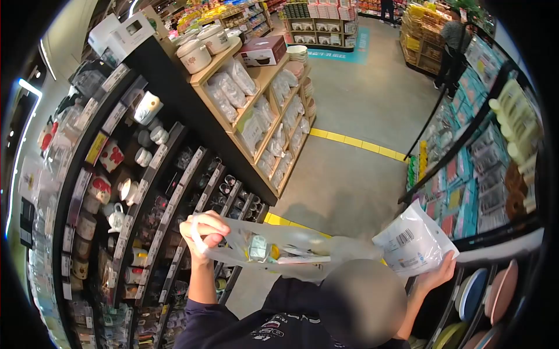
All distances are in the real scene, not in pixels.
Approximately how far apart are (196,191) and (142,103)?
515 mm

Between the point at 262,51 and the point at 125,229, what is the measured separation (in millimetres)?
1182

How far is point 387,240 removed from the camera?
1.287 feet

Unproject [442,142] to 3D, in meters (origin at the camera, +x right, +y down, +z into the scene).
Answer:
(1.112, -0.260, 0.785)

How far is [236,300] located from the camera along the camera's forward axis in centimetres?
134.0

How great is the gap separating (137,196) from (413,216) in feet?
2.72

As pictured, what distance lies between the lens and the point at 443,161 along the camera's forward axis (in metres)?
0.73

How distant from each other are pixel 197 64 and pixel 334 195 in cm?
158.0

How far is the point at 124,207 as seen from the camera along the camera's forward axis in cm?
51.0

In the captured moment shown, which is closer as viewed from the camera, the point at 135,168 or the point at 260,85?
the point at 135,168

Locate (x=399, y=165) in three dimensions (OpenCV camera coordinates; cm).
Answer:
(138.3, -18.0, 167.4)

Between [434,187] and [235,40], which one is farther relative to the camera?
[434,187]

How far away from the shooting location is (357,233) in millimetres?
1406

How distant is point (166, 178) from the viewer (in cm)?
65.3

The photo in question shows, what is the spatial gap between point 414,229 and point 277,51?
115.5 centimetres

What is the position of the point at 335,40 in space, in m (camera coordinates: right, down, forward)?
(1.182, -2.842, 2.626)

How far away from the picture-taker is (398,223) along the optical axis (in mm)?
324

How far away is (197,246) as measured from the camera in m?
0.24

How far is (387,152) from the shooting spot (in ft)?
5.74

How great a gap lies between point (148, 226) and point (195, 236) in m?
0.63
